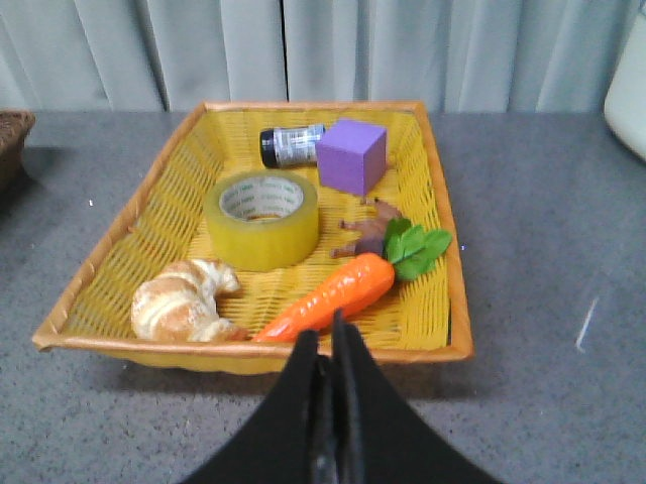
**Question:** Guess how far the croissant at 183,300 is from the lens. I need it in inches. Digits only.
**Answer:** 14.6

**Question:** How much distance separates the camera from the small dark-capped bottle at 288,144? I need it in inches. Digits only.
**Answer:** 22.9

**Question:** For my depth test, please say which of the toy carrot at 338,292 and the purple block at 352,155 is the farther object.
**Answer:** purple block

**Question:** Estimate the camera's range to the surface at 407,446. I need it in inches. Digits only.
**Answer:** 2.7

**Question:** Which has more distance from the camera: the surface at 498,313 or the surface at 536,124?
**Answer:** surface at 536,124

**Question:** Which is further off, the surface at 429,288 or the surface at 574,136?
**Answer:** surface at 574,136

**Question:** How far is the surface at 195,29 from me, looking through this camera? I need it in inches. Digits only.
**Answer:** 28.2

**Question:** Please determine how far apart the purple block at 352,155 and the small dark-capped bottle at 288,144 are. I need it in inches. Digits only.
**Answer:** 3.7

